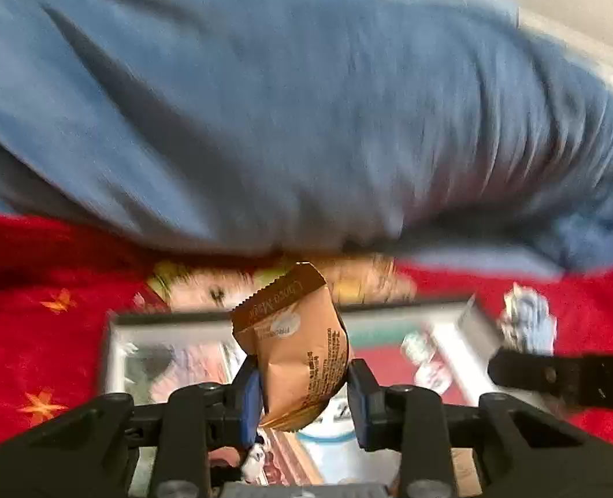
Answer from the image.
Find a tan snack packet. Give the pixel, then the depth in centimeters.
<294, 342>, 13.6 centimeters

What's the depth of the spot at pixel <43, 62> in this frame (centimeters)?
About 25.1 centimeters

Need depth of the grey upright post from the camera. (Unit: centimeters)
Grey upright post not found

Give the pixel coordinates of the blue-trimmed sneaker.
Can't see any blue-trimmed sneaker

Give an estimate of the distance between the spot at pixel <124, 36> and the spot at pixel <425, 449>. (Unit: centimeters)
About 31.9 centimeters

